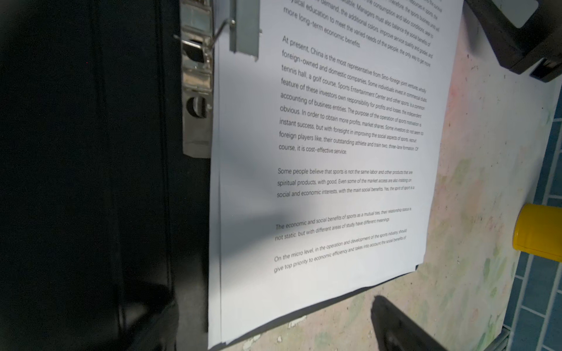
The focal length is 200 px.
Facing the camera, which way do I nudge the black folder near (91,152) so it gets nearer the files near (334,182), my right or left? -> left
To crop away whatever lies beyond the metal spine clip near (198,91), on the side opposite the black folder near (91,152), which edge of the image would you trim, right or left? -> right
If an ultrasonic sensor beside the lens pinged both, which echo would return last: the black folder near (91,152) or the files near (334,182)? -> the files
If the metal spine clip near (198,91) had been mistakenly moved to exactly where the files near (334,182) is, which way would it need to go back in the image, right or left? -> left
If the camera were focused on the black folder near (91,152), would switching to the files near (334,182) mean focusing nearer? -> no
